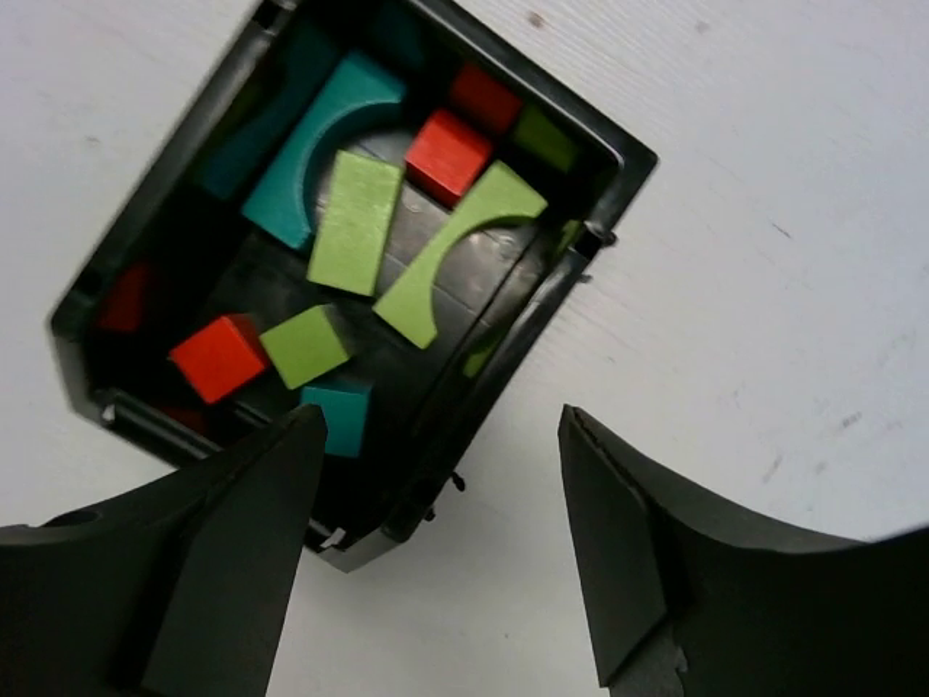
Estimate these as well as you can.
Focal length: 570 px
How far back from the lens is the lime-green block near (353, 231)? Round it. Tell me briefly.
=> Close to 21 centimeters.
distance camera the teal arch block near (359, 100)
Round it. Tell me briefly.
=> About 21 centimeters from the camera.
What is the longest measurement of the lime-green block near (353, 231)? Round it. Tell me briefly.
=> 5 centimeters.
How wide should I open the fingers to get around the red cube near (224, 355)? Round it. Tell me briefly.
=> Around 3 centimeters, I'd say.
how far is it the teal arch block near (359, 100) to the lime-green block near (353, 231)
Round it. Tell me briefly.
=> 5 centimeters or so.
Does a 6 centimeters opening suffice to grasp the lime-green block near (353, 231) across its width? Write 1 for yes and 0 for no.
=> 1
